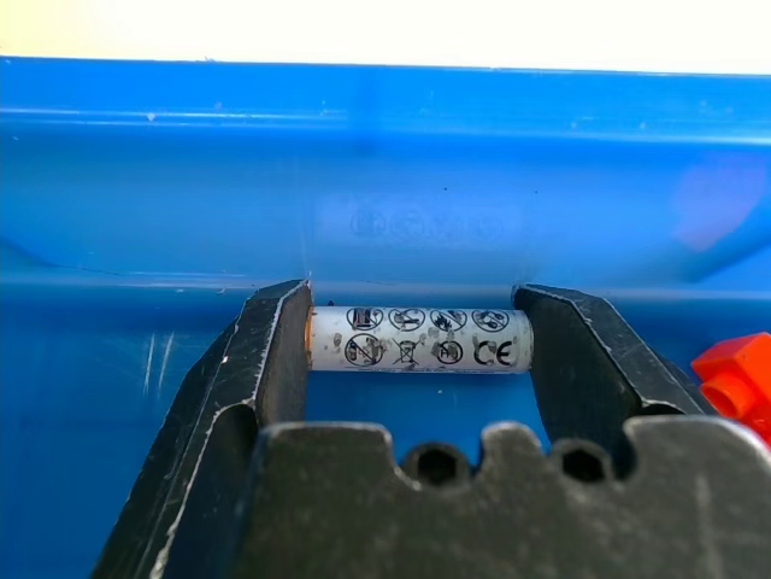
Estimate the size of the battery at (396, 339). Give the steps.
Real size: about 4.4 cm
Endpoints: (309, 338), (531, 342)
Size in the image = sqrt((531 - 309)^2 + (342 - 338)^2) = 222 px
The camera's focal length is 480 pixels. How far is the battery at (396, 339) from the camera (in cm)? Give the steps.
Depth = focal length * real size / size in the image = 480 * 4.4 / 222 = 9.5 cm
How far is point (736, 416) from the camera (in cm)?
9.0
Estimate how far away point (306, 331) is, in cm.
9.5
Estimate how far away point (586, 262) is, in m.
0.100
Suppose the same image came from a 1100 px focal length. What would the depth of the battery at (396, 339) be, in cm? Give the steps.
Depth = focal length * real size / size in the image = 1100 * 4.4 / 222 = 21.8 cm
